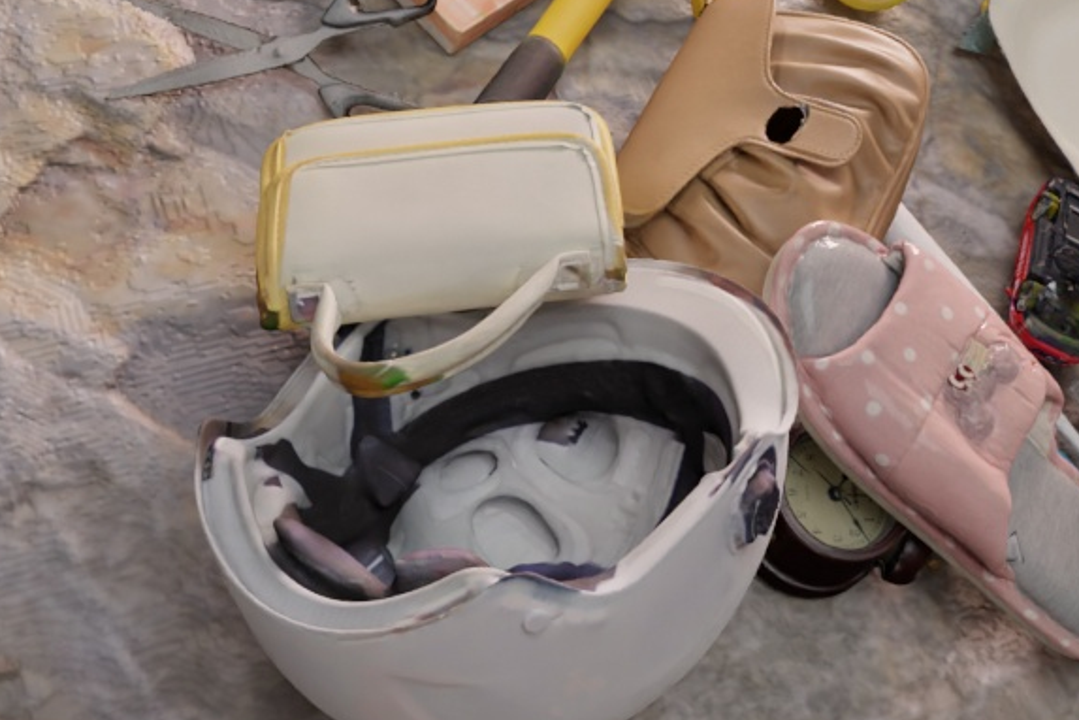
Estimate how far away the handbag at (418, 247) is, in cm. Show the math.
Opposite edges: (256, 252), (626, 252)
Real size ≈ 16.5 cm
Size in the image = 626 - 256 = 370 px
Focal length ≈ 1730 px
Distance from the camera = focal length * real size / size in the image = 1730 * 16.5 / 370 = 77.1 cm
